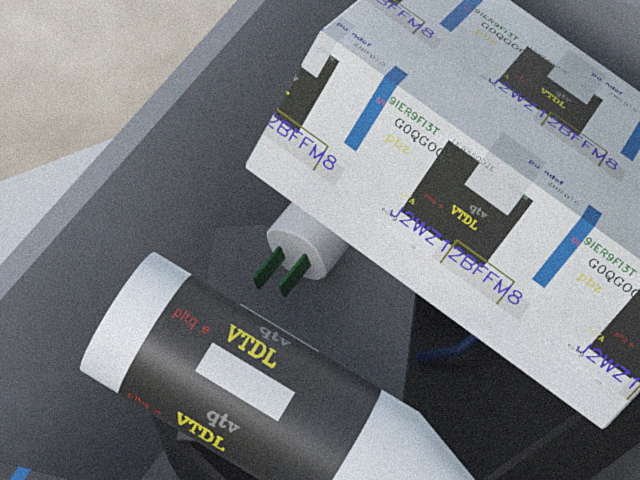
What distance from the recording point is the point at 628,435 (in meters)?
0.524

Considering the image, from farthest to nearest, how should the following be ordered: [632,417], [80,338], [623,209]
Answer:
[80,338] → [632,417] → [623,209]

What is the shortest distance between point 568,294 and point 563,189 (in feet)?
0.117

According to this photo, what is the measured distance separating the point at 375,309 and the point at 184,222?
0.102 metres

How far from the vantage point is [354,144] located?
0.465m

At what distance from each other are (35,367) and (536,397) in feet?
0.655

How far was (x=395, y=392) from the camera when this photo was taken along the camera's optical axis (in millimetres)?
508

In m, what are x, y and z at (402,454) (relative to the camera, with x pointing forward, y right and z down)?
(0.448, 0.027, 0.069)

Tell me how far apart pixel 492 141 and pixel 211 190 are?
174 millimetres

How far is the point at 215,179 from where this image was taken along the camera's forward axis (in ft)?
1.931

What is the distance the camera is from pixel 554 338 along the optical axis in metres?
0.468

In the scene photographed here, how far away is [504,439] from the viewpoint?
54.2 centimetres

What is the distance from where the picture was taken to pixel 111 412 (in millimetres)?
598

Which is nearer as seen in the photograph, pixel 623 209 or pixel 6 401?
pixel 623 209

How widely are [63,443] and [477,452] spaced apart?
173 millimetres

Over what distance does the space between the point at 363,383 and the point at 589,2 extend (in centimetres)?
18.4

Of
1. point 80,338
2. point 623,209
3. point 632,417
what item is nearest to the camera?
point 623,209

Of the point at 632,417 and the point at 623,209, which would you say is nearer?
the point at 623,209

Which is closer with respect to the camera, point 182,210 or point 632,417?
point 632,417

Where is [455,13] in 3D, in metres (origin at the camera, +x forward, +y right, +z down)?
(0.498, 0.049, -0.082)

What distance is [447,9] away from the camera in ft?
1.632

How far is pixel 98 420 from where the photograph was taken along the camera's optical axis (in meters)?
0.592

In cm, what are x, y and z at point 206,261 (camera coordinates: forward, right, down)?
(61.0, -5.0, 0.9)
